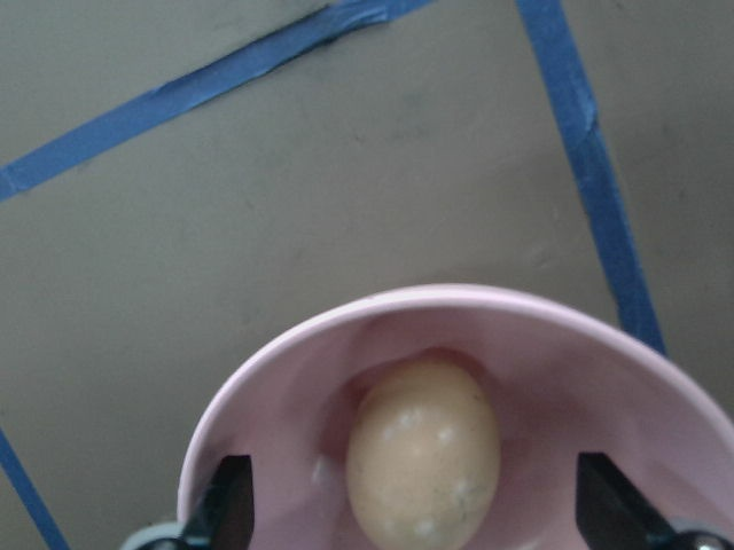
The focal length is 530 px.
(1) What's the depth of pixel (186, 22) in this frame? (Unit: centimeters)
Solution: 15.6 cm
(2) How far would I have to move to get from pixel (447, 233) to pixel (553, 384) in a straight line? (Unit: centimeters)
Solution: 5.3 cm
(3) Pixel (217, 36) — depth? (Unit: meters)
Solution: 0.155 m
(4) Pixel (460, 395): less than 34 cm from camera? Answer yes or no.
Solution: yes
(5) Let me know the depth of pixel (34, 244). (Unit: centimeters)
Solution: 18.5 cm
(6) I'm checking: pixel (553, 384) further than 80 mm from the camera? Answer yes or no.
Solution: yes
